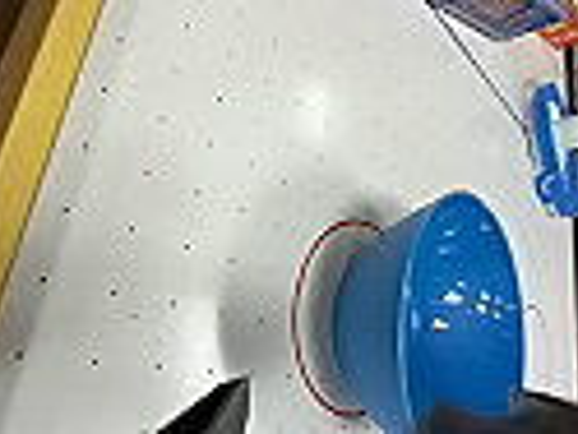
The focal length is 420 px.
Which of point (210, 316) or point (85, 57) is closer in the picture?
point (85, 57)

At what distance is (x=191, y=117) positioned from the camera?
19.6 cm

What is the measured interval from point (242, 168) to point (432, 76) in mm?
238

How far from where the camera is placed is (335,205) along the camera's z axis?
0.257 meters

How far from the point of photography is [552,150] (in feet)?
1.733

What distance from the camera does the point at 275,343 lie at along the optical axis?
0.707ft

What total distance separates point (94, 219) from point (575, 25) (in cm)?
76.4

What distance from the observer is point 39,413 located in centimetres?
14.4

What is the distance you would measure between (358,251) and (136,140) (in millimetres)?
152

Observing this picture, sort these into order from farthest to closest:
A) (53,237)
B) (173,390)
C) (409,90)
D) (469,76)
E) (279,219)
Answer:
(469,76) > (409,90) > (279,219) > (173,390) > (53,237)

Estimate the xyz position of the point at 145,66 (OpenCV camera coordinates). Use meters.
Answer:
(-0.061, -0.065, 0.183)

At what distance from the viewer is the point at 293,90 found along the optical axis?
0.796 ft

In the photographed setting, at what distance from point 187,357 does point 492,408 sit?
0.206m

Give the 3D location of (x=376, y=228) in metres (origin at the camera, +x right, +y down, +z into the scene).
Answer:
(0.060, 0.008, 0.285)

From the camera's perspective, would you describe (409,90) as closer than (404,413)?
No

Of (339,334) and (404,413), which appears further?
(339,334)

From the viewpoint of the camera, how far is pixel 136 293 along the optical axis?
0.559 feet

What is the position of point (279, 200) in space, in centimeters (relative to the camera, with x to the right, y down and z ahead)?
(-0.5, -0.9, 22.7)

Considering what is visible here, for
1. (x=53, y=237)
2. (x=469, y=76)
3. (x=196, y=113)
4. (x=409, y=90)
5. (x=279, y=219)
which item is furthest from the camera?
(x=469, y=76)

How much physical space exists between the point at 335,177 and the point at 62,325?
0.166 m

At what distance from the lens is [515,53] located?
544 mm

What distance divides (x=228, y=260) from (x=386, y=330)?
80 mm

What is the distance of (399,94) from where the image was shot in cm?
32.4
